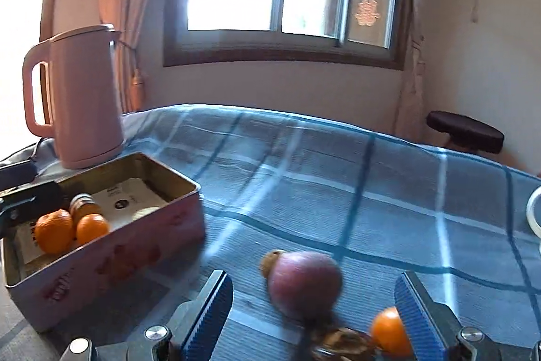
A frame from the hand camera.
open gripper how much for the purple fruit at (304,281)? Roughly 4.9 centimetres.
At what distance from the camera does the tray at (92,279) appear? Roughly 16.4 centimetres.
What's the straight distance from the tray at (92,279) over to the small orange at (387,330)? Roughly 21.5 centimetres.
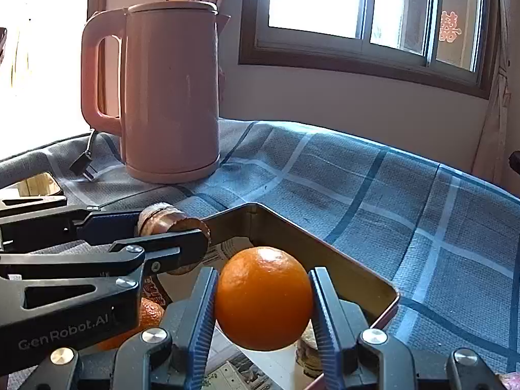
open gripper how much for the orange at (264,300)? Roughly 3.3 centimetres.
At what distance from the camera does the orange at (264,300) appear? Roughly 9.7 centimetres.
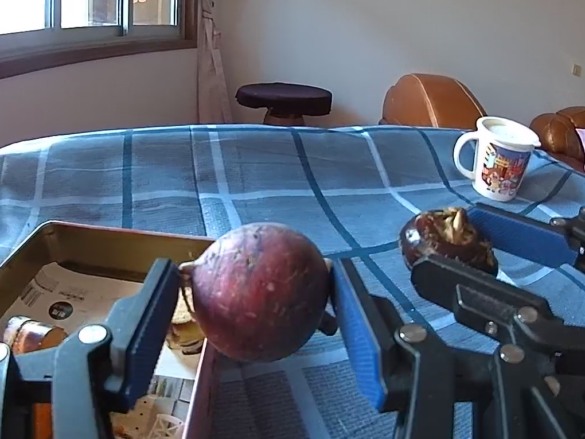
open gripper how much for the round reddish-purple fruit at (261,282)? Roughly 4.6 centimetres.
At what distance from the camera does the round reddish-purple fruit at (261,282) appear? Roughly 10.3 centimetres.
